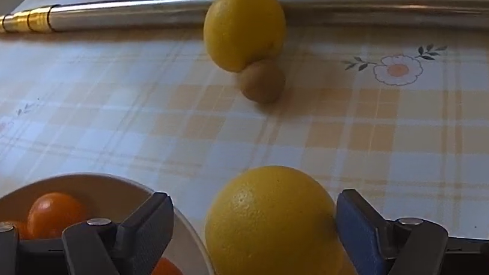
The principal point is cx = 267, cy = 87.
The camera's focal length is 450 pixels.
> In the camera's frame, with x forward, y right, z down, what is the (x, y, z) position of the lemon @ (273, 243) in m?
(0.155, 0.007, 0.053)
